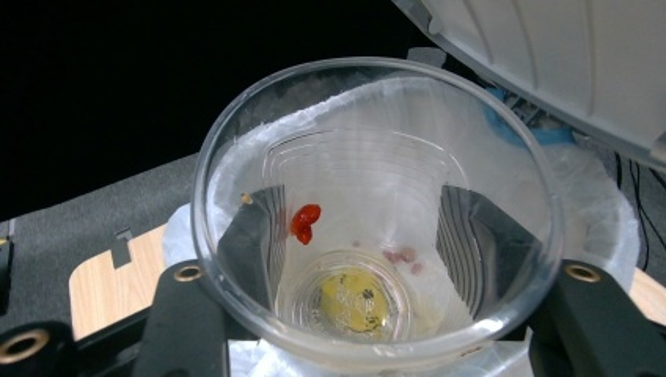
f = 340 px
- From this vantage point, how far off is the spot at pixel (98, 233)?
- 49.8 in.
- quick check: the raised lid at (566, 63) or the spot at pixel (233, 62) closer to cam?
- The raised lid at (566, 63).
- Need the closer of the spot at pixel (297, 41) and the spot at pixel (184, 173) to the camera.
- The spot at pixel (297, 41).
